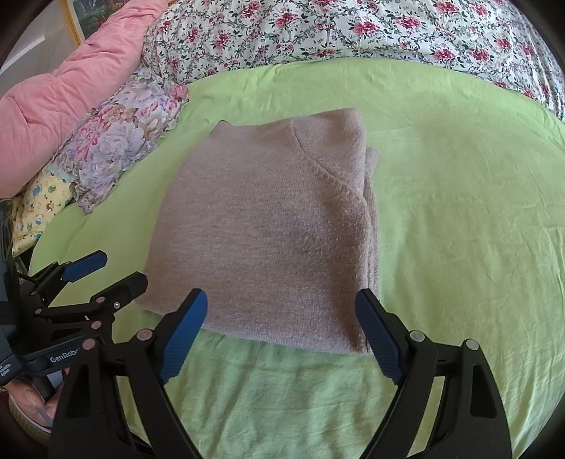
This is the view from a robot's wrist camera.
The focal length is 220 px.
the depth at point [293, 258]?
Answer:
15.3cm.
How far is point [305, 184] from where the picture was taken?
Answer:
17.2cm.
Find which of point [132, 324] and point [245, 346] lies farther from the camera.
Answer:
Point [132, 324].
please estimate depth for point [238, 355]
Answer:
15.8cm.
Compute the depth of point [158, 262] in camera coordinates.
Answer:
18.7cm.
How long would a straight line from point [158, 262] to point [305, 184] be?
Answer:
15.5cm.
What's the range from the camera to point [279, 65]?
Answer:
40.6cm.
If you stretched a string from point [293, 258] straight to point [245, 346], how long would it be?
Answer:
8.6cm.
